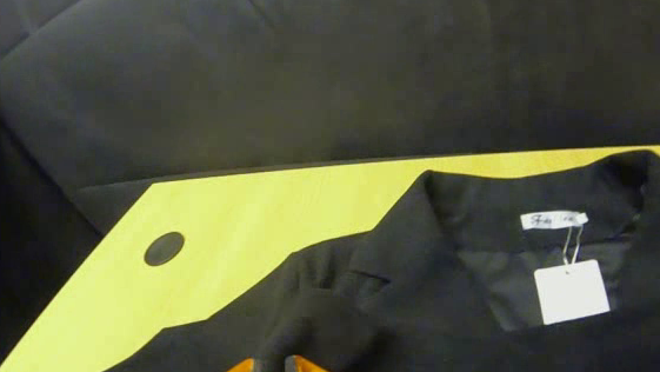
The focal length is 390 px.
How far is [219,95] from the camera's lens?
468mm

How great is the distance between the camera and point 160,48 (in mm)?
439

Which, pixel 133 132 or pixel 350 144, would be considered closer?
pixel 350 144

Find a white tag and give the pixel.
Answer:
(571,292)

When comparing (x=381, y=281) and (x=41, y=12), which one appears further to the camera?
(x=41, y=12)

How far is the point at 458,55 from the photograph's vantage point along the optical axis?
35.8 centimetres

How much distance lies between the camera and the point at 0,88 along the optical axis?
585 millimetres

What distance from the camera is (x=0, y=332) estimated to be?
0.550 meters

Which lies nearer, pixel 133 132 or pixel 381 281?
pixel 381 281

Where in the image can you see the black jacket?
(453, 347)

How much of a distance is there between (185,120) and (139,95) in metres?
0.086

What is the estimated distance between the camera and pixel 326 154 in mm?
492

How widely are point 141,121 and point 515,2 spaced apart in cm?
53.0

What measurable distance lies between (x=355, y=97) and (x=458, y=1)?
167mm

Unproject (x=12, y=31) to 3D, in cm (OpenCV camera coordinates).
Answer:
(-54.6, -35.4, 47.7)

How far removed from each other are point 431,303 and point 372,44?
11.14 inches

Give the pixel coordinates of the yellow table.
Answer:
(241, 224)

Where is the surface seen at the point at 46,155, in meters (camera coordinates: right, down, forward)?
(-0.619, -0.098, 0.695)

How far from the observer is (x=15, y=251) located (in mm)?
672

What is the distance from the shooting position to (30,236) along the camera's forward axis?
72.7cm
